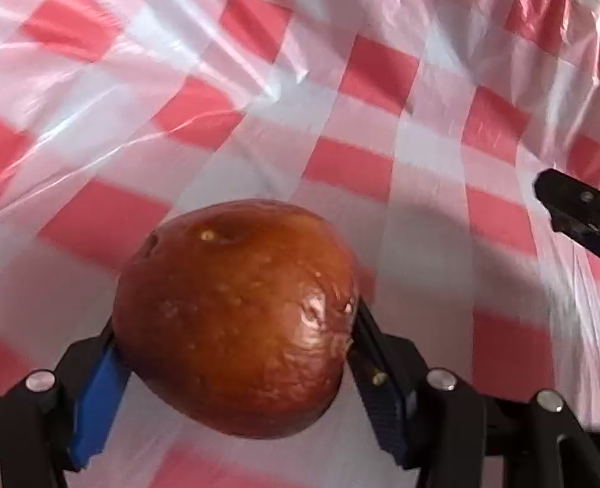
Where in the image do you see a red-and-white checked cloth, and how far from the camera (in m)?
(1, 52), 0.152 m

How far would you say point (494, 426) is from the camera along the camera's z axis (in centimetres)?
7.5

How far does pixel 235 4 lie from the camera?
272 mm

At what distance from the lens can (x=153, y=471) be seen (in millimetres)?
118

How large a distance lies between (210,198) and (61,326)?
0.355 feet

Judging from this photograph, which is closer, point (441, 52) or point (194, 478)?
point (194, 478)

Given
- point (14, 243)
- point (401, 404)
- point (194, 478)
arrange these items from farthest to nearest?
point (14, 243)
point (194, 478)
point (401, 404)

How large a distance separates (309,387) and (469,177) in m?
0.25

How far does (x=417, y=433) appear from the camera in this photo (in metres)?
0.07

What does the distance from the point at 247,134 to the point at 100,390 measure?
0.22 metres

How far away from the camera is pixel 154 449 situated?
12.4 centimetres

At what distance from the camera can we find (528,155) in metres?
0.31

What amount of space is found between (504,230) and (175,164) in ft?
0.73

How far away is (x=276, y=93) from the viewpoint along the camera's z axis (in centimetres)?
30.3

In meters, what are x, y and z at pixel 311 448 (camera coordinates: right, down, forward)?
(0.007, 0.078, 0.136)

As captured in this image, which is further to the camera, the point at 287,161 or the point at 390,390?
the point at 287,161

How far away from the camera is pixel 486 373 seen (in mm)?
170

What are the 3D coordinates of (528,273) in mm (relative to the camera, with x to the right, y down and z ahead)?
(147, 22, 222)
